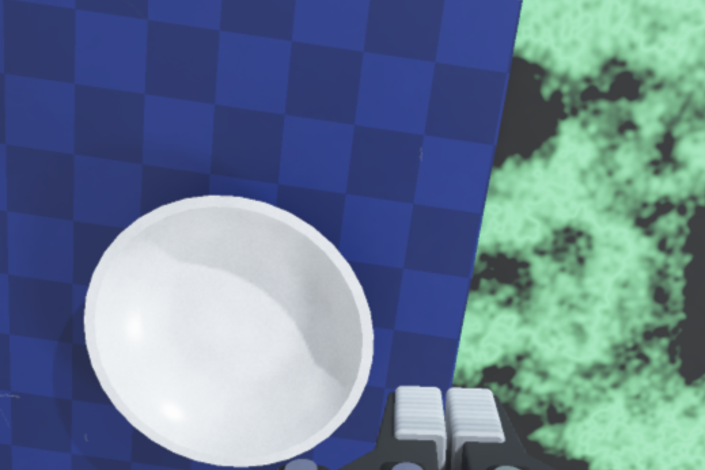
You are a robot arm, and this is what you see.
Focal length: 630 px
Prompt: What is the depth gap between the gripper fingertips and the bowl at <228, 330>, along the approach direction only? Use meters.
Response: Something like 0.074 meters.

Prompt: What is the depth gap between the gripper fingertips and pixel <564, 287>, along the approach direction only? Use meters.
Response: Something like 0.077 meters.

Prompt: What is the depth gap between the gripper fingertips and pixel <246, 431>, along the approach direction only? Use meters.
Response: Something like 0.066 meters.

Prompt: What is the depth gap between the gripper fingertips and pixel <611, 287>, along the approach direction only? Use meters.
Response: Something like 0.077 meters.

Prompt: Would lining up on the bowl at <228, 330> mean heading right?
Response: nope

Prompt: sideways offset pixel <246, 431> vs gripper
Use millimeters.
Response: Maybe 55 millimeters to the left.

